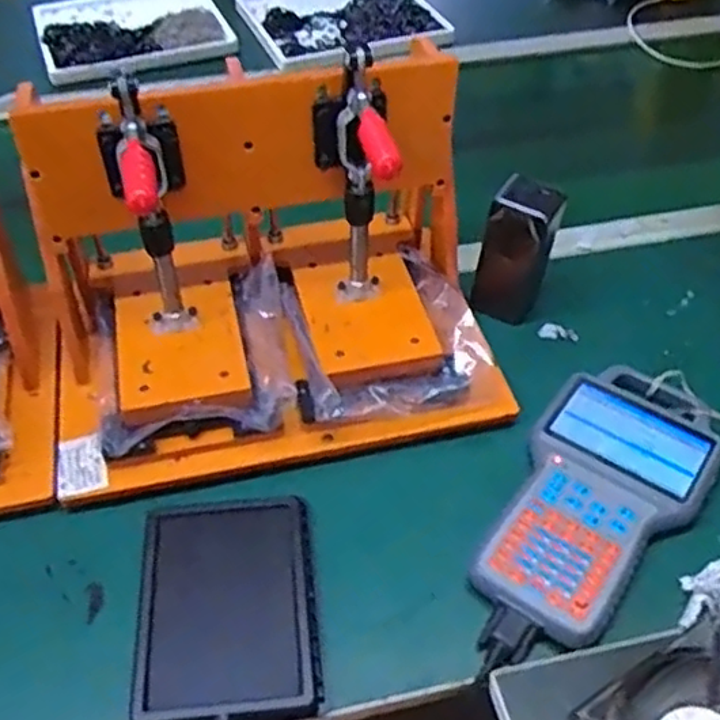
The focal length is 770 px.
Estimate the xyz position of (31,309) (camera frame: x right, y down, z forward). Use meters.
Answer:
(-0.314, -0.049, 0.729)

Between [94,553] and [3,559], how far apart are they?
68 millimetres

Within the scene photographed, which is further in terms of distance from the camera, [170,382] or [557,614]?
[170,382]

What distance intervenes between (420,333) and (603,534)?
0.214m

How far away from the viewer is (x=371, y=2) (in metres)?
1.253

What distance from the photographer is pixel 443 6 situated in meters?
1.382

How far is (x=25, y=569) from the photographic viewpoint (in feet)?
1.854

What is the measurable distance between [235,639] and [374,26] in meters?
0.962

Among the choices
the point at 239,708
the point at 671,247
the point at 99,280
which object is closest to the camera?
the point at 239,708

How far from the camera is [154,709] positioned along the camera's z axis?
47.9 centimetres

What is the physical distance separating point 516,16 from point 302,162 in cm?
88.5

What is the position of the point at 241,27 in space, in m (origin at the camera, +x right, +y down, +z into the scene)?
(-0.187, -0.522, 1.207)

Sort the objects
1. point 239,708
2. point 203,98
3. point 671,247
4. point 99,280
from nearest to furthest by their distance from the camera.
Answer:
point 239,708
point 203,98
point 99,280
point 671,247

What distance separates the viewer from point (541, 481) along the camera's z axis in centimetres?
60.3

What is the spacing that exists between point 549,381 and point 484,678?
0.967ft

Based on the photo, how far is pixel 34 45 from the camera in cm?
120.5

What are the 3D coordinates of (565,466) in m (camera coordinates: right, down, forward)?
(0.163, 0.084, 0.617)

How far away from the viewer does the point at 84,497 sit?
1.974ft

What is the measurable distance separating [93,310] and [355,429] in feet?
0.888

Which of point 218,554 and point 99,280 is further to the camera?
point 99,280

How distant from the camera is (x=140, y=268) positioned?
0.722m

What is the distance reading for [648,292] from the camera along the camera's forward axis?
79.3cm

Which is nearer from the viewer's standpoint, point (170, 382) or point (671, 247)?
point (170, 382)
